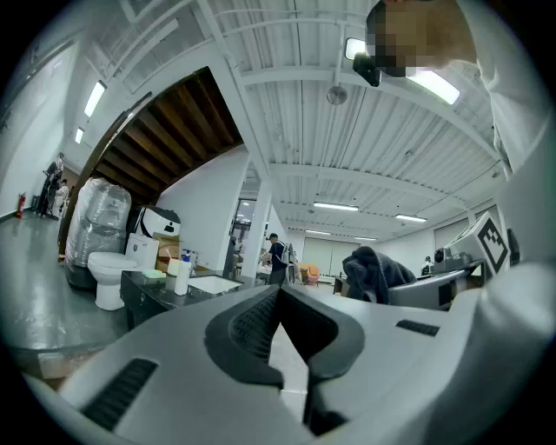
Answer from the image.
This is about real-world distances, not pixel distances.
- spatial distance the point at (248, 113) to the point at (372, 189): 3.02 m
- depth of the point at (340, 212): 4.03 m
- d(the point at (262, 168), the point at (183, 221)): 1.65 m
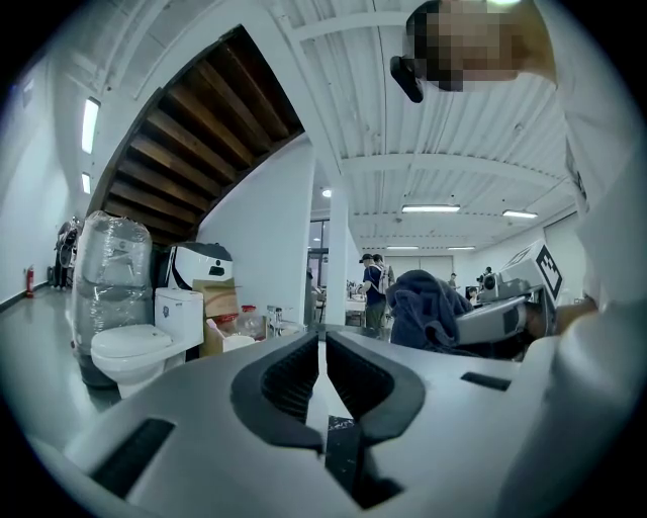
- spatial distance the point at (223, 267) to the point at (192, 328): 0.66 m
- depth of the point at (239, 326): 1.06 m
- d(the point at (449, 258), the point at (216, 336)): 6.23 m
